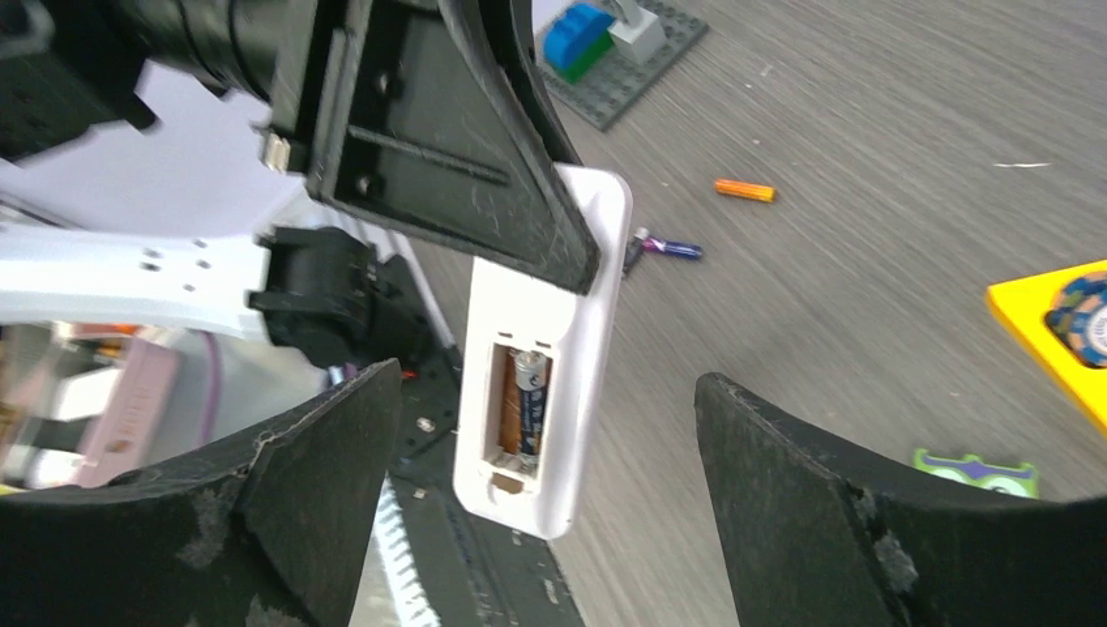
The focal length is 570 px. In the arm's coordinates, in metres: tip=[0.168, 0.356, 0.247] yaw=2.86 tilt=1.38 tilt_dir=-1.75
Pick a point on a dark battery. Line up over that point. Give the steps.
Dark battery: at (531, 362)
Spot straight below the gripper: (727, 505)
Error right in the image ≈ -0.020 m
Error up in the image ≈ 0.017 m
Image right, in the arm's axes = (cos(yaw), sin(yaw)) = (cos(2.86), sin(2.86)) = (-0.961, 0.278)
Image up, in the arm's axes = (-sin(yaw), cos(yaw)) = (-0.278, -0.961)
Move = error right · image right + error up · image up = -0.020 · (-0.961, 0.278) + 0.017 · (-0.278, -0.961) = (0.014, -0.022) m
Target = tip + move = (0.168, 0.356) + (0.014, -0.022) = (0.182, 0.334) m
Length of the move = √(0.014² + (-0.022)²) = 0.026 m
Lined up to begin with (within 0.02 m)? 0.026 ≥ 0.02, so no
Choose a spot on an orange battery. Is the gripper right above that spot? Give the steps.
Orange battery: at (731, 188)
Spot straight below the gripper: (727, 505)
Error right in the image ≈ 0.034 m
Error up in the image ≈ 0.214 m
Image right, in the arm's axes = (cos(yaw), sin(yaw)) = (cos(2.86), sin(2.86)) = (-0.961, 0.278)
Image up, in the arm's axes = (-sin(yaw), cos(yaw)) = (-0.278, -0.961)
Move = error right · image right + error up · image up = 0.034 · (-0.961, 0.278) + 0.214 · (-0.278, -0.961) = (-0.092, -0.196) m
Target = tip + move = (0.168, 0.356) + (-0.092, -0.196) = (0.076, 0.160) m
Length of the move = √((-0.092)² + (-0.196)²) = 0.217 m
Lined up (within 0.02 m)? 0.217 ≥ 0.02, so no
